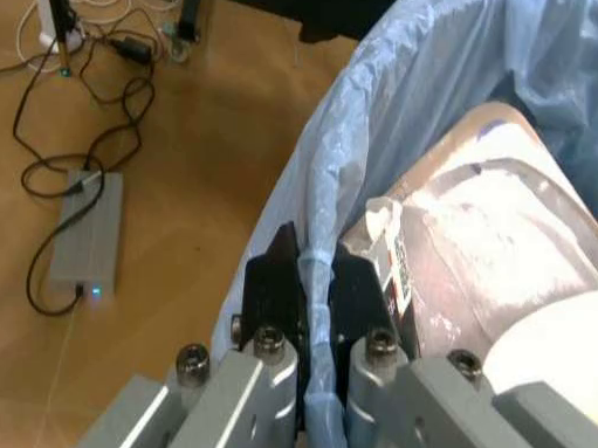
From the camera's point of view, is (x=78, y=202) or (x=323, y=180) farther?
(x=78, y=202)

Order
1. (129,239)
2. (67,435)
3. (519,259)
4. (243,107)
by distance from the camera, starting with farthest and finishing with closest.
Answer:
(243,107) > (129,239) > (67,435) > (519,259)

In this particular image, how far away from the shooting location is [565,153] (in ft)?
0.655

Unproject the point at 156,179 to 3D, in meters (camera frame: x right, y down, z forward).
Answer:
(-0.410, -0.095, 1.065)

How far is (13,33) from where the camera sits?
115.4cm

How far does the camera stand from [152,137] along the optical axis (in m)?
1.130

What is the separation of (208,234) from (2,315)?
0.493 m

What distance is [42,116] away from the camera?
104.4 cm

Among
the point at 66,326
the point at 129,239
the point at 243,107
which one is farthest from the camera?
the point at 243,107

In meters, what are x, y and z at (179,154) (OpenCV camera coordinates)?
(-0.362, -0.156, 1.133)

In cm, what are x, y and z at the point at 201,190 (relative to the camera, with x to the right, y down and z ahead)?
(-28.5, -7.4, 109.7)

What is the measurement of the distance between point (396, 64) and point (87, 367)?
85.6 cm

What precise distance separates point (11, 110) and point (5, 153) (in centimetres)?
12.6

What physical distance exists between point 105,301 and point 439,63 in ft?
2.919

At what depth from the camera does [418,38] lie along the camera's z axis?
14.9 centimetres

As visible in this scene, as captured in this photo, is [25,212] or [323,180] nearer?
[323,180]

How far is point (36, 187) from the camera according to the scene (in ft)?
3.082

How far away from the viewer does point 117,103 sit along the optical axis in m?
1.150

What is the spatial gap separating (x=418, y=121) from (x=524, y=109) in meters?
0.058

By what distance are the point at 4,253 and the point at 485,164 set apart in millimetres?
1022

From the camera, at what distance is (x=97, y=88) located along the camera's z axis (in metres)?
1.155

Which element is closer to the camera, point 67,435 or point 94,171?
point 67,435

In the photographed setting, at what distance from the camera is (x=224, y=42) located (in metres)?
1.445
